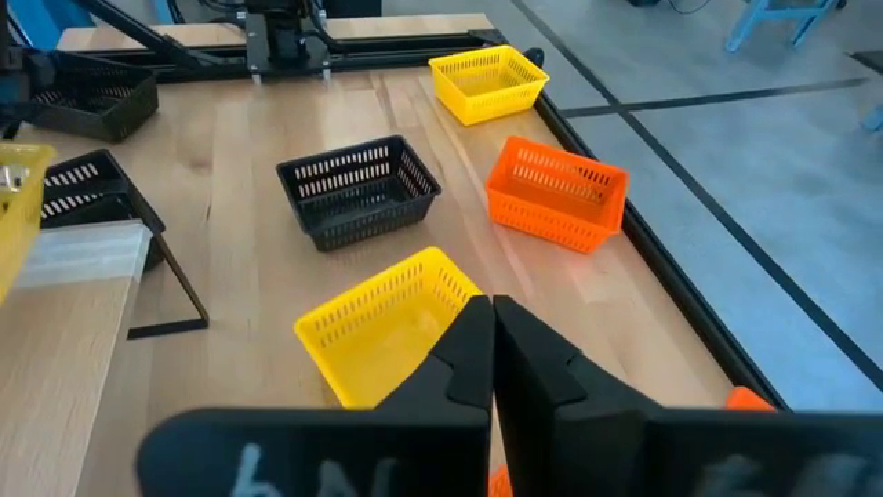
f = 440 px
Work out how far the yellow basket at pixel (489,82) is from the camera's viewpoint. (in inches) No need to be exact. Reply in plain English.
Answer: The yellow basket at pixel (489,82) appears at a camera distance of 30in.
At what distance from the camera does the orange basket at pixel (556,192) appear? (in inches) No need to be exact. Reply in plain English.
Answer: The range from the camera to the orange basket at pixel (556,192) is 23in.
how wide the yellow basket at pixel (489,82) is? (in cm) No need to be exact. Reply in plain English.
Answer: For the yellow basket at pixel (489,82), the width is 17cm.
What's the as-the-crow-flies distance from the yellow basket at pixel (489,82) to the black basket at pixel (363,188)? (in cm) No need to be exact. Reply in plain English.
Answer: The Euclidean distance from the yellow basket at pixel (489,82) to the black basket at pixel (363,188) measures 33cm.
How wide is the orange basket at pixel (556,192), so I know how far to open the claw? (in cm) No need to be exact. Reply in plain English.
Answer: The span of the orange basket at pixel (556,192) from edge to edge is 16cm.
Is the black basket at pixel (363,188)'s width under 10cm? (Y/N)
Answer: N
